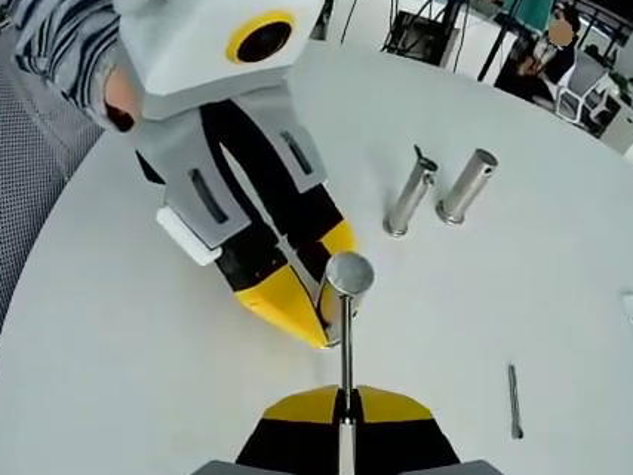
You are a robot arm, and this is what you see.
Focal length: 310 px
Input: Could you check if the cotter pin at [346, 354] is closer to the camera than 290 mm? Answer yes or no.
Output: Yes.
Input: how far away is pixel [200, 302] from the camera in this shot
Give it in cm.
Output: 17.3 cm.
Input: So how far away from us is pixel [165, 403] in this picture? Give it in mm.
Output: 135 mm.
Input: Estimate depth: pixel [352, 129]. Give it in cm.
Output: 29.7 cm.
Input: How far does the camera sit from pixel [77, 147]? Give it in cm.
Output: 23.8 cm.
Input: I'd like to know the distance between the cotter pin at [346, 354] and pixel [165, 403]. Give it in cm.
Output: 10.2 cm.
